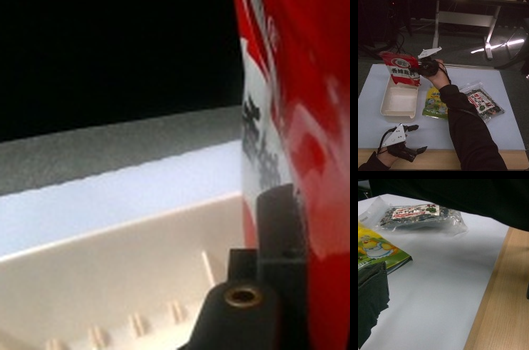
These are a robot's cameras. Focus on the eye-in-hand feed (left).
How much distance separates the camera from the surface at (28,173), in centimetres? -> 147.3 cm
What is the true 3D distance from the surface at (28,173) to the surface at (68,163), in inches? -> 4.7 in
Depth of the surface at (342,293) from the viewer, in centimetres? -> 6.5 cm
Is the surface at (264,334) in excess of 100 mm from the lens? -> no
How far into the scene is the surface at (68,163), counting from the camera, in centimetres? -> 148.6 cm
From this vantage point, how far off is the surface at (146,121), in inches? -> 62.5 in
